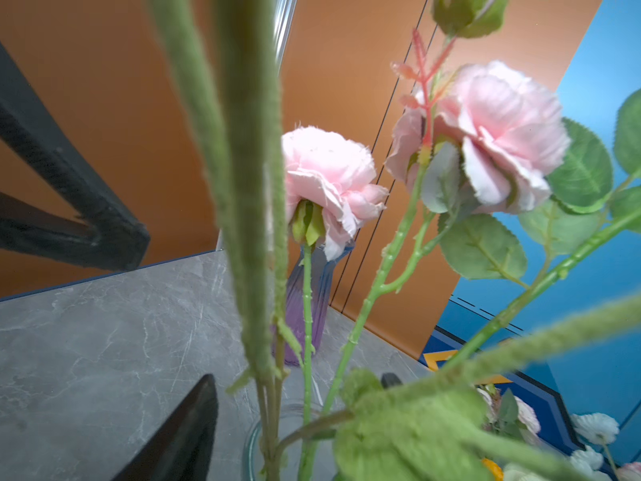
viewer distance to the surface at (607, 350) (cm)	53.6
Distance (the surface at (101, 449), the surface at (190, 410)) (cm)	31.3
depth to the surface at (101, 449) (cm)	26.6
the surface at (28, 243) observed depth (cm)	7.4
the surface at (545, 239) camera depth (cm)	14.0
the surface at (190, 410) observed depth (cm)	7.4
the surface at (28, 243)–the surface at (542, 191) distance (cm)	18.6
